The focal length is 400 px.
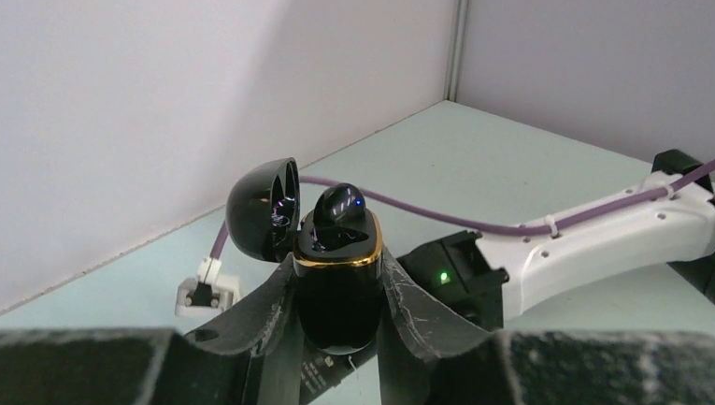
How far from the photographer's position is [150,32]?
0.535 meters

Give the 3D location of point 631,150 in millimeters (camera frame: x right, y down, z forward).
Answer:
(588, -112, 873)

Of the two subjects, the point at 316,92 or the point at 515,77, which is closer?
the point at 316,92

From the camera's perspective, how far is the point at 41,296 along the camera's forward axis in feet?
1.783

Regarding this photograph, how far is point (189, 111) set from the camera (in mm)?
618

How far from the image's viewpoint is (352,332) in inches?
4.21

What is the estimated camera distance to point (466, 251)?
13.18 inches

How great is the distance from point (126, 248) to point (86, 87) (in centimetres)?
25.4

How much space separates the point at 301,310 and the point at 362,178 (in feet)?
2.248

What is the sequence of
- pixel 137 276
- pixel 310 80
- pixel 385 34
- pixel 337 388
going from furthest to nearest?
pixel 385 34
pixel 310 80
pixel 137 276
pixel 337 388

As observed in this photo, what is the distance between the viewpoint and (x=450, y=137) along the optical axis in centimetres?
92.1

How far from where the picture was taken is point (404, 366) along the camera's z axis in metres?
0.065

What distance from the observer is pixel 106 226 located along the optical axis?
59.4 cm

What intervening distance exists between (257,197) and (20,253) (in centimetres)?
61.3

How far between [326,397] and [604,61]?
2.773 ft

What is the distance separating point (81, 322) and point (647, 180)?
653mm

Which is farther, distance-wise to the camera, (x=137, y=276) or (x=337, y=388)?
(x=137, y=276)

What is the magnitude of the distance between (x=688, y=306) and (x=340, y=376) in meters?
0.489

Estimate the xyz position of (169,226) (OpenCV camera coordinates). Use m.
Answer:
(-0.318, 0.041, 0.669)

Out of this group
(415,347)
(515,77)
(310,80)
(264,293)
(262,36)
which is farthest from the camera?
(515,77)

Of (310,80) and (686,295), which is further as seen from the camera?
(310,80)

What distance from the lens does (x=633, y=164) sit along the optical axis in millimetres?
809

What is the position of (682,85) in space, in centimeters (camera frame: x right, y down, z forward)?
(61.2, -22.0, 76.8)
